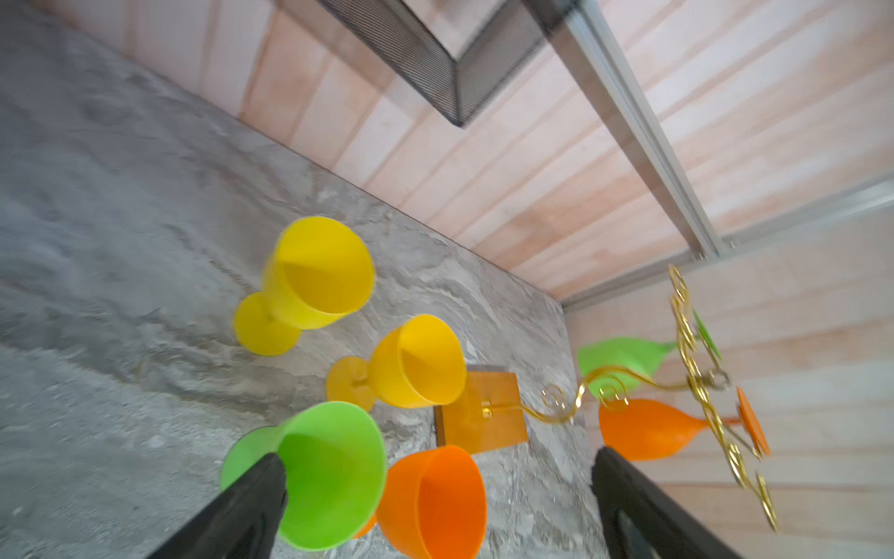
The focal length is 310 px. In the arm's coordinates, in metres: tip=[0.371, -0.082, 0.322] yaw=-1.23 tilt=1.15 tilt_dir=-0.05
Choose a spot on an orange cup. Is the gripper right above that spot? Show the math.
Orange cup: at (445, 515)
Going straight down, the gripper lands at: (222, 484)
Error right in the image ≈ 0.174 m
Error up in the image ≈ -0.026 m
Image right, in the arm's axes = (cos(yaw), sin(yaw)) = (cos(-1.23), sin(-1.23)) = (0.334, -0.942)
Image up, in the arm's axes = (-sin(yaw), cos(yaw)) = (0.942, 0.334)
Move = error right × image right + error up × image up = 0.174 × (0.334, -0.942) + (-0.026) × (0.942, 0.334) = (0.034, -0.173) m
Goal = tip + move = (0.371, -0.082) + (0.034, -0.173) = (0.405, -0.255) m
Distance to move = √(0.034² + (-0.173)²) = 0.176 m
Lined up (within 0.02 m)? 0.176 ≥ 0.02, so no
